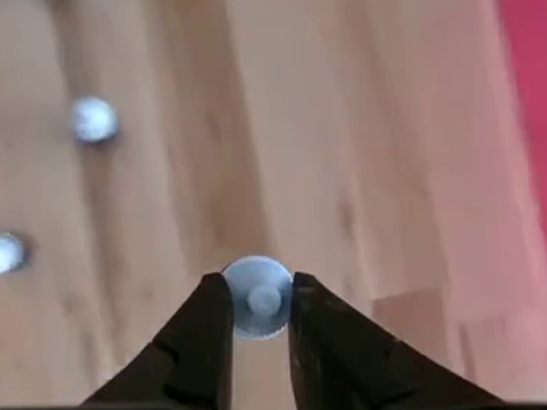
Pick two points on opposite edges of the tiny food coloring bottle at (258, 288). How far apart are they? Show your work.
Actual size ≈ 1.6 cm
Opposite edges: (258, 256), (258, 339)
Size in pixels = 339 - 256 = 83 px
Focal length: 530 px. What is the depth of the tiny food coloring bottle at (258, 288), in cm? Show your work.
Distance from the camera = focal length · actual size / size in pixels = 530 · 1.6 / 83 = 10.2 cm
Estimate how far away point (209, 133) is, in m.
0.263
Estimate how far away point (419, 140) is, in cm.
27.2
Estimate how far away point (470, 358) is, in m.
0.269
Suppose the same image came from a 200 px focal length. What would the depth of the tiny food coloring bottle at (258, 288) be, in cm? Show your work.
Distance from the camera = focal length · actual size / size in pixels = 200 · 1.6 / 83 = 3.9 cm
